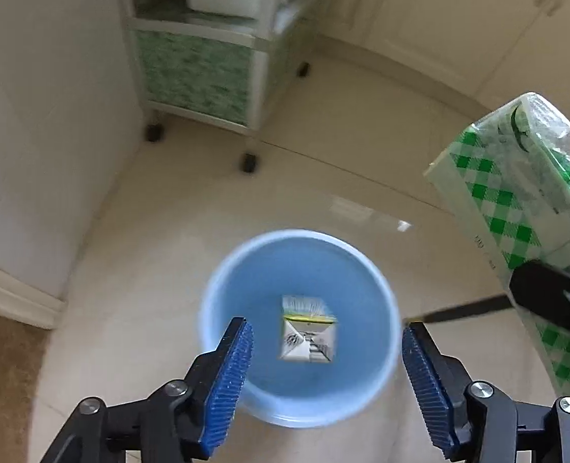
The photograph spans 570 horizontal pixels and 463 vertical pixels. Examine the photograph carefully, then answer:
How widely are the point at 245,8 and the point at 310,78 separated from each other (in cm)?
49.4

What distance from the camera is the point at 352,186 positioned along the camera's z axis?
0.84m

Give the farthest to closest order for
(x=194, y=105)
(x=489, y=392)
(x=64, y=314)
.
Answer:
(x=194, y=105)
(x=64, y=314)
(x=489, y=392)

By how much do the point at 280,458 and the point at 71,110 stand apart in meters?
0.79

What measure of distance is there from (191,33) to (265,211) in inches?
17.85

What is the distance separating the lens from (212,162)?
2.697 ft

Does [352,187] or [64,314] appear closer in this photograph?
[64,314]

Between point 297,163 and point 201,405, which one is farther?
point 297,163

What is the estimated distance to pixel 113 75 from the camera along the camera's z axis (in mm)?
551

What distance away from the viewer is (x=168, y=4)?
54.8 centimetres

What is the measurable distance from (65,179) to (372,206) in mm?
728

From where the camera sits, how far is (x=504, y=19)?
688mm

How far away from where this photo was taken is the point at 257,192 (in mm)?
803

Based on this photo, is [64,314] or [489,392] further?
[64,314]

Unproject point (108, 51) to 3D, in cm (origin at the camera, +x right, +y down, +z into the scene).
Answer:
(-35.7, -34.9, 49.1)

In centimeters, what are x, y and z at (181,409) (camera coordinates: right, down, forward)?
(-3.0, 4.7, 7.5)

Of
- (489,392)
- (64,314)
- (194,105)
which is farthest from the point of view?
(194,105)

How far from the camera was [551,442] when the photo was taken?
0.155 ft

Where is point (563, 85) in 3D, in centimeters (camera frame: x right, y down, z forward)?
(98.0, -56.0, 75.1)

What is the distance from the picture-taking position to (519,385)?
2.125ft

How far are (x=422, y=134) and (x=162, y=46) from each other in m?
0.81

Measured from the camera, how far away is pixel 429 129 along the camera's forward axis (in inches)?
37.96

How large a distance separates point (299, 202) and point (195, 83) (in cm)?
40.0
